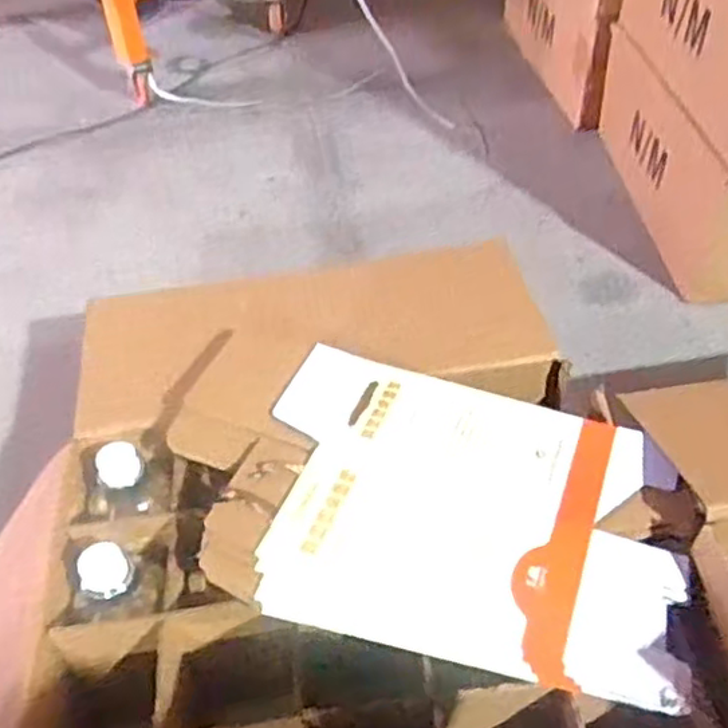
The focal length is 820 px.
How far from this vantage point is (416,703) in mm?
741

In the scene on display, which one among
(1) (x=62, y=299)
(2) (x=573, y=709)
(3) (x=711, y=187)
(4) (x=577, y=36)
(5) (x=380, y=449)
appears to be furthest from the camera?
(4) (x=577, y=36)

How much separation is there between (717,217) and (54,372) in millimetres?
1129

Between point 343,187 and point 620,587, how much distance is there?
1.168 meters

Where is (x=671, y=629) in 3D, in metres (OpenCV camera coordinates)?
(0.283, 0.244, 0.750)

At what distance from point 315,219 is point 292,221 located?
0.047 meters

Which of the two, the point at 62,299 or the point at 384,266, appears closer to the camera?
the point at 384,266

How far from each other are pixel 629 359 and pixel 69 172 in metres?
1.236

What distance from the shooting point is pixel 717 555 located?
0.752 metres

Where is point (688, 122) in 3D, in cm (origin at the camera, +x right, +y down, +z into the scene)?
(55.1, -41.0, 138.8)

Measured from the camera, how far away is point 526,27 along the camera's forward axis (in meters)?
1.971

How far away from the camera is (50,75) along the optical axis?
2.099 meters

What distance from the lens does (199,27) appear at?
2.153 m

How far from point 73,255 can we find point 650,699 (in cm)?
130.3

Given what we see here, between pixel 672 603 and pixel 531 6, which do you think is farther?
pixel 531 6

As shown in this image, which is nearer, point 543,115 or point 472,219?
point 472,219

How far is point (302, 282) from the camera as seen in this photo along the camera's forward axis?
1.062 m

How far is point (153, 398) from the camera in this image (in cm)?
100.0

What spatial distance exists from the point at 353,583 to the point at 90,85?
1.704 metres

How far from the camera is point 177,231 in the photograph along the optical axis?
1.646 metres

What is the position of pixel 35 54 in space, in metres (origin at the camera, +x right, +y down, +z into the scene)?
(-0.883, -0.833, 2.215)

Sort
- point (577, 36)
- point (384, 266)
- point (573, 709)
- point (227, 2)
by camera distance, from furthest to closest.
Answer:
point (227, 2) → point (577, 36) → point (384, 266) → point (573, 709)

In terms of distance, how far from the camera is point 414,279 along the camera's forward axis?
105.2 cm
